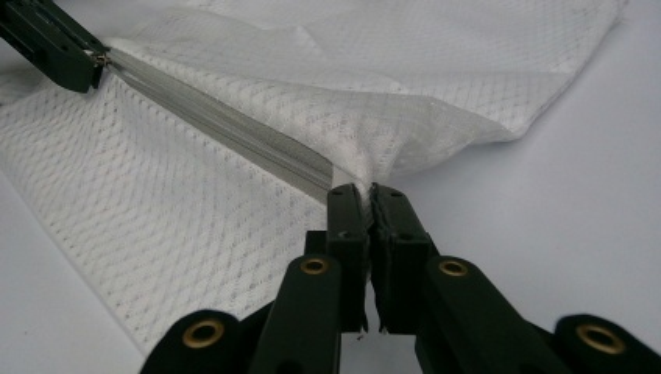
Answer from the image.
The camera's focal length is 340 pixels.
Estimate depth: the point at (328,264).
approx. 6.9 centimetres
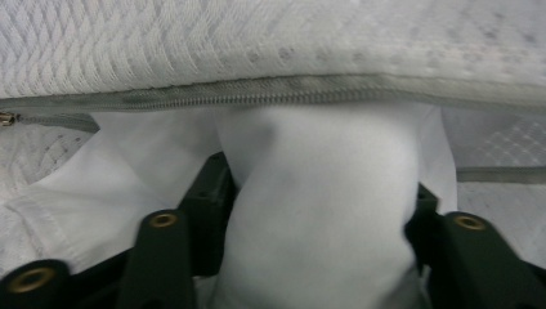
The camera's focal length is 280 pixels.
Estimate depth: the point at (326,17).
approx. 6.1 centimetres
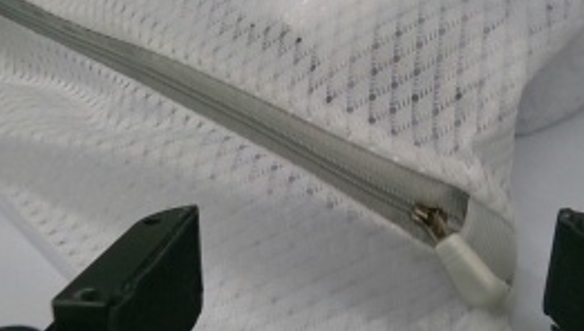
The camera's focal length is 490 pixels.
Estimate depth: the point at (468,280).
approx. 12.6 centimetres
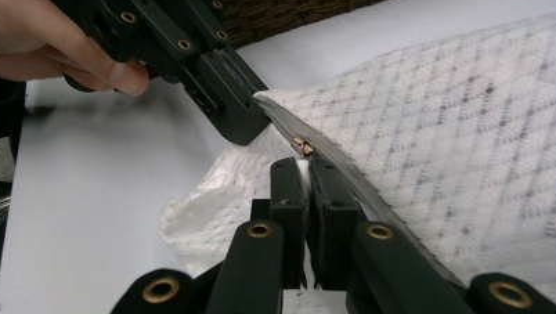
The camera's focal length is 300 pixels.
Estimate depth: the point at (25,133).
approx. 22.7 centimetres
